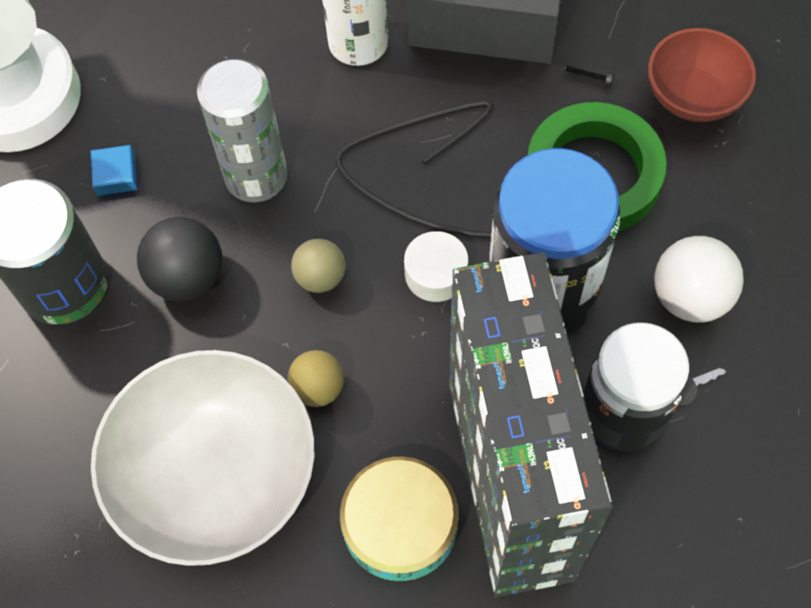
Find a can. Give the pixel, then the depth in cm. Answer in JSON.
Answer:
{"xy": [48, 253], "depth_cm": 86.1}

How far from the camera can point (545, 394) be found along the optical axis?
27.59 inches

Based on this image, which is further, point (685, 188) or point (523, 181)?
point (685, 188)

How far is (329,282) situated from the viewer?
0.934m

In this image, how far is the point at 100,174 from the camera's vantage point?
0.994m

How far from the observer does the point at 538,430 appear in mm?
692

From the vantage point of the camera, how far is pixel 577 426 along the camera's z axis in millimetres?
692

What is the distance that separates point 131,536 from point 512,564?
27.4 centimetres

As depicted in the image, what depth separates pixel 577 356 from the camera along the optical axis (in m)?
0.933

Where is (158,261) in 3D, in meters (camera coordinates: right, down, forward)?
(-0.189, -0.032, 0.909)

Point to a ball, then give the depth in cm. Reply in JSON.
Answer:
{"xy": [316, 378], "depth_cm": 88.7}

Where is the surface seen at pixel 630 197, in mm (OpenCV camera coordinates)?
(182, -86, 964)

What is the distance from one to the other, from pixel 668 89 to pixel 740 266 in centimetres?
20.2

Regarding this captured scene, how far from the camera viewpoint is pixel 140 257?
0.920m

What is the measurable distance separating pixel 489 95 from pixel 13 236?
41.8 centimetres

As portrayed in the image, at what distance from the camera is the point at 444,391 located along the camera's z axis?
924 mm

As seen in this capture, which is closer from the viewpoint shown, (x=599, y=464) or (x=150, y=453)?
(x=599, y=464)

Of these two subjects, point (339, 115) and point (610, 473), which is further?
point (339, 115)

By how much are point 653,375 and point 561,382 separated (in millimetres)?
137
